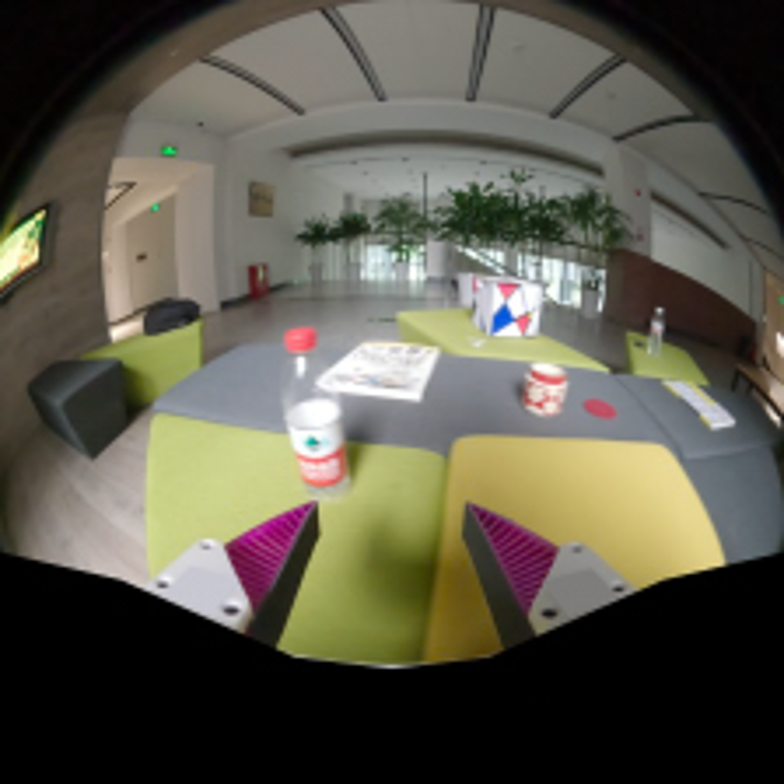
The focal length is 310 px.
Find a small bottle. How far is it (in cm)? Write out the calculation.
Position in the image: (313, 418)
Endpoints: (285, 419), (336, 407)
Size in the image = √((336 - 285)² + (419 - 407)²) = 52 px
Actual size ≈ 6.1 cm
Depth = focal length · actual size / size in the image = 310 · 6.1 / 52 = 36.4 cm
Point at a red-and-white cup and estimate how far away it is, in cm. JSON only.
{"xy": [544, 386], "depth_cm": 56.0}
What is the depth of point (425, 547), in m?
0.33
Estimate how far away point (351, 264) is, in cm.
660.3
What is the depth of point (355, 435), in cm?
53.6
